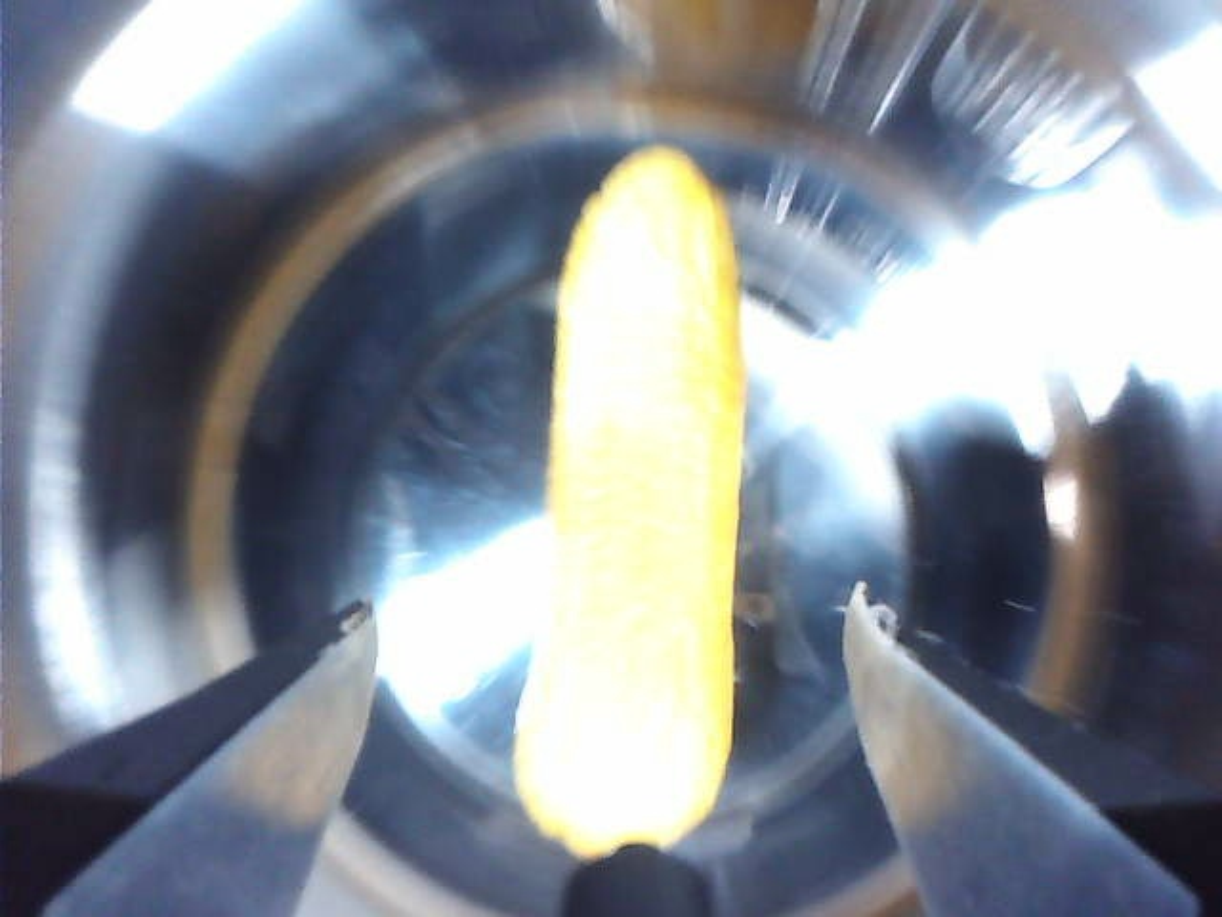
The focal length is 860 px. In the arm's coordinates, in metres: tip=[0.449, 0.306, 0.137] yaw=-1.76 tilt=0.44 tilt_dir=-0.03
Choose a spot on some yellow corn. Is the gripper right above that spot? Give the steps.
Yellow corn: at (640, 497)
Spot straight below the gripper: (636, 600)
Offset right in the picture ≈ 0.000 m
Offset up in the picture ≈ 0.020 m
Picture right, in the arm's axes = (cos(yaw), sin(yaw)) = (cos(-1.76), sin(-1.76)) = (-0.188, -0.982)
Picture up, in the arm's axes = (-sin(yaw), cos(yaw)) = (0.982, -0.188)
Move = offset right × picture right + offset up × picture up = 0.000 × (-0.188, -0.982) + 0.020 × (0.982, -0.188) = (0.020, -0.004) m
Goal = tip + move = (0.449, 0.306) + (0.020, -0.004) = (0.469, 0.302) m
Length of the move = √(0.020² + (-0.004)²) = 0.02040 m
Lined up (within 0.02 m)? 0.02040 ≥ 0.02, so no
